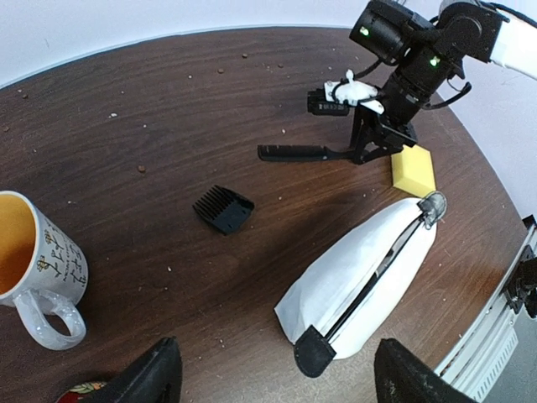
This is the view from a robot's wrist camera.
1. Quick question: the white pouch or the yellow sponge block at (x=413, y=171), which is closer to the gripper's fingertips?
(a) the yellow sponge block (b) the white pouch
(b) the white pouch
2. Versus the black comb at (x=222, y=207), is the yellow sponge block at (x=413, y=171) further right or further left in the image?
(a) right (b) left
(a) right
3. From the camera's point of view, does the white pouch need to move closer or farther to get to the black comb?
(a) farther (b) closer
(a) farther
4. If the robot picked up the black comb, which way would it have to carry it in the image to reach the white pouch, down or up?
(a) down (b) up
(a) down
